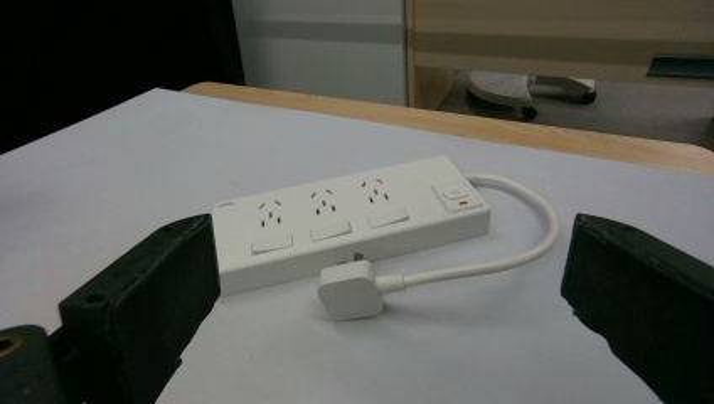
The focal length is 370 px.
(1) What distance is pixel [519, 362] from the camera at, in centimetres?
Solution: 20.4 cm
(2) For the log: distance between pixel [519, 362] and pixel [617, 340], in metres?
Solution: 0.146 m
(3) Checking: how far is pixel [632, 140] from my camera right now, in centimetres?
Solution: 40.7 cm
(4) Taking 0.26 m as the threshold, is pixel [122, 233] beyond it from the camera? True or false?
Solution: True
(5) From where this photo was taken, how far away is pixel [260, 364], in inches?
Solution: 8.6 in
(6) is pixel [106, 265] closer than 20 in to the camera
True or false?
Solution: True
